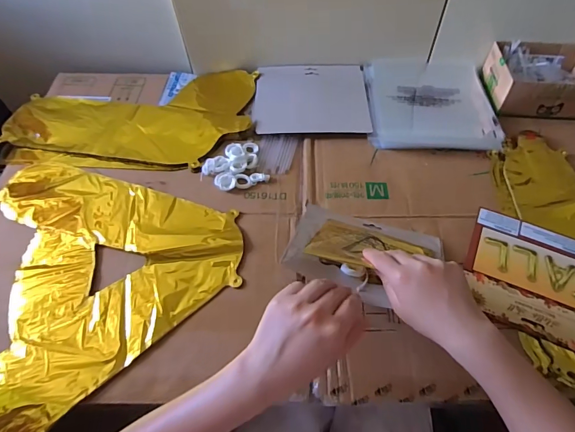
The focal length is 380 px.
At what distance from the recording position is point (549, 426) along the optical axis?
31.0cm

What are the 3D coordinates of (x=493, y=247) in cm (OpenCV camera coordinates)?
(29.1, 4.4, 51.8)

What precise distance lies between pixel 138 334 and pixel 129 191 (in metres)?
0.220

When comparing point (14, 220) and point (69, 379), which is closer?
point (69, 379)

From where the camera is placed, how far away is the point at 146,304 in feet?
1.609

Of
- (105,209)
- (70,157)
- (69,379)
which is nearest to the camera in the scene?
(69,379)

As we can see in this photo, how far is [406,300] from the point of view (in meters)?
0.363

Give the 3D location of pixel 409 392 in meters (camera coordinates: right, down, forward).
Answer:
(0.144, 0.207, 0.438)

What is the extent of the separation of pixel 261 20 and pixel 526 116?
507 mm

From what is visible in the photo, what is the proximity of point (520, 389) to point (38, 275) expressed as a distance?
0.572 metres

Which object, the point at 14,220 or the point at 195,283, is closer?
the point at 195,283

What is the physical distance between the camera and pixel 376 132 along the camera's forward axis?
63.7 cm

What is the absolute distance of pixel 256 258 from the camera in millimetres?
524

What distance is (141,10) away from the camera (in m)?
0.968

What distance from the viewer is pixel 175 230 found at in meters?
0.553

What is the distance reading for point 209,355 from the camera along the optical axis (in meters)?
0.469

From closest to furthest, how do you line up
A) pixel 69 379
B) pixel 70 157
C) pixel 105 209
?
pixel 69 379
pixel 105 209
pixel 70 157

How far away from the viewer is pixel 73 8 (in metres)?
0.931

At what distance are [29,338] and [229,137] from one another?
389 mm

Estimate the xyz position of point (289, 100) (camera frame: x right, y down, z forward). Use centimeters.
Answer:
(0.6, -20.9, 69.0)

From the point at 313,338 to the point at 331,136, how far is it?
0.408 m

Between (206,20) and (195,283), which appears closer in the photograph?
(195,283)

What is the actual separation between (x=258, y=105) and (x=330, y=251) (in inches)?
14.10
